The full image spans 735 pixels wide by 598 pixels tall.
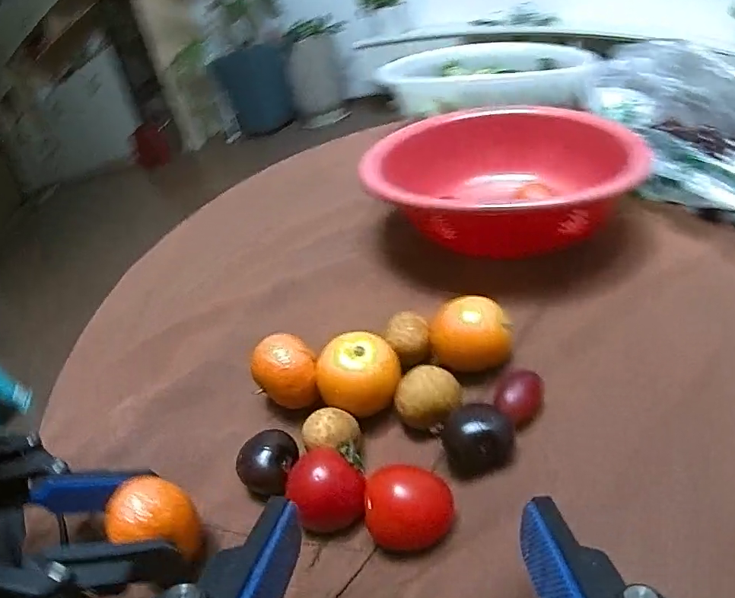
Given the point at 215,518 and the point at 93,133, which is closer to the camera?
the point at 215,518

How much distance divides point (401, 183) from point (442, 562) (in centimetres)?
25.9

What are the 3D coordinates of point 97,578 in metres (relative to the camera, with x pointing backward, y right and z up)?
(-0.117, -0.095, -0.088)

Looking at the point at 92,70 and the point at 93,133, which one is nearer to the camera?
the point at 92,70

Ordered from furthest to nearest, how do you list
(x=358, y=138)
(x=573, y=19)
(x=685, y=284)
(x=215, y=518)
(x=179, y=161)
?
1. (x=179, y=161)
2. (x=573, y=19)
3. (x=358, y=138)
4. (x=685, y=284)
5. (x=215, y=518)

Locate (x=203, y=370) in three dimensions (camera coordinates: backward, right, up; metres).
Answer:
(-0.270, -0.100, -0.040)

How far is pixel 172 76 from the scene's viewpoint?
8.492ft

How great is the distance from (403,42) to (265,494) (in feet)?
7.068

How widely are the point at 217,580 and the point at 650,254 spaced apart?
0.958 feet

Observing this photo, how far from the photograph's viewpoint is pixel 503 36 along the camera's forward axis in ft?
5.972

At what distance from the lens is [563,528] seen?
0.292 ft

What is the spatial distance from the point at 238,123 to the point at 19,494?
2.751 m

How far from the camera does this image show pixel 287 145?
89.57 inches

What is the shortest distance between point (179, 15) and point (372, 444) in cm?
333.6

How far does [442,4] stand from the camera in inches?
77.22

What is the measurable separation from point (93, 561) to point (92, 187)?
3955 millimetres

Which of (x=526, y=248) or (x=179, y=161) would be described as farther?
(x=179, y=161)

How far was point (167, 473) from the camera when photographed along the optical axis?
0.212 meters

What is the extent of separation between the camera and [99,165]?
11.727ft

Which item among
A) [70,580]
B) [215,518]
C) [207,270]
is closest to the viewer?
[70,580]

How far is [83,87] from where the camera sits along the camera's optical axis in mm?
3068

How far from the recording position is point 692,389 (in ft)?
0.577

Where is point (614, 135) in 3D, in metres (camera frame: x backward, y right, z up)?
(-0.287, 0.170, 0.124)
